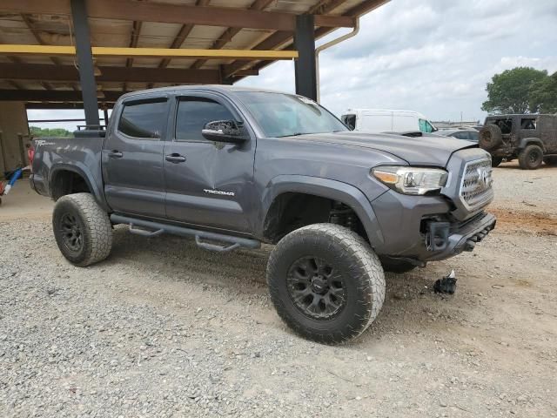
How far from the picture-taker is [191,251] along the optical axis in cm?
545

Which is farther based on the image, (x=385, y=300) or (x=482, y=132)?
(x=482, y=132)

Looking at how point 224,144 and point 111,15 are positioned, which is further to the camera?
point 111,15

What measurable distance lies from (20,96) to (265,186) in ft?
58.2

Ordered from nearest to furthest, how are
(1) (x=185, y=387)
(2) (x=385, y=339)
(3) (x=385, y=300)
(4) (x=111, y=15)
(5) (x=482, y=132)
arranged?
(1) (x=185, y=387), (2) (x=385, y=339), (3) (x=385, y=300), (4) (x=111, y=15), (5) (x=482, y=132)

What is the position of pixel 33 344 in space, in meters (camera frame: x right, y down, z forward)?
(-1.74, 0.96, 3.05)

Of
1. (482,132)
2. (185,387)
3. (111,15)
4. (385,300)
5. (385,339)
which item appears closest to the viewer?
(185,387)

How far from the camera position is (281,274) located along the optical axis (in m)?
3.16

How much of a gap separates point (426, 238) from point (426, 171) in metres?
0.44

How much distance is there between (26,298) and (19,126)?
17.9 meters

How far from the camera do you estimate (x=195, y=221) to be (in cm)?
391

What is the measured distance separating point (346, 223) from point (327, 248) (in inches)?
20.0

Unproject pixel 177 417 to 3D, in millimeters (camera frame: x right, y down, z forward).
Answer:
(-541, 1113, 2295)

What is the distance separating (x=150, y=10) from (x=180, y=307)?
6363 millimetres

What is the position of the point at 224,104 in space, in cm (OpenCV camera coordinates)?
(-47, -91, 377)

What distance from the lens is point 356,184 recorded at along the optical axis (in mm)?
2895

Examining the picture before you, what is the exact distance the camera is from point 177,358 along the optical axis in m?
2.89

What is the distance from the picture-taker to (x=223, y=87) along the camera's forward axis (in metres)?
3.96

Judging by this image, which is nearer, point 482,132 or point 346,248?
point 346,248

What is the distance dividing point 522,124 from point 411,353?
14419mm

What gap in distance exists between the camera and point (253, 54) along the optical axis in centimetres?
916

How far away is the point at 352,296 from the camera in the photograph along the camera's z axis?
2865 mm

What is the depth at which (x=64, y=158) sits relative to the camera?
498cm
